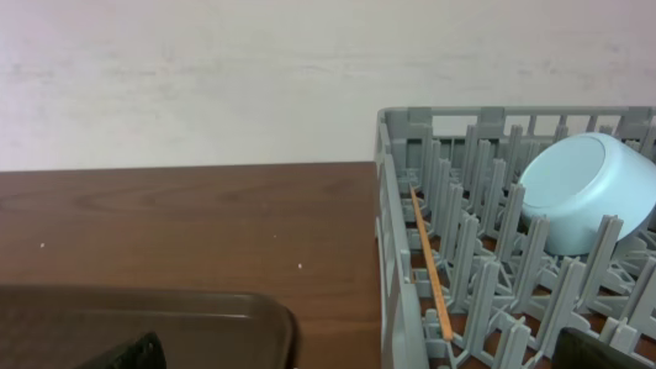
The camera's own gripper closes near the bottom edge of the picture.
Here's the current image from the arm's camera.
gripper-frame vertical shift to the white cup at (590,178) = Down: 3.4 cm
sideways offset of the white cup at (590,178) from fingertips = Right: 19.6 cm
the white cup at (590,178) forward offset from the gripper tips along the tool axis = 23.9 cm
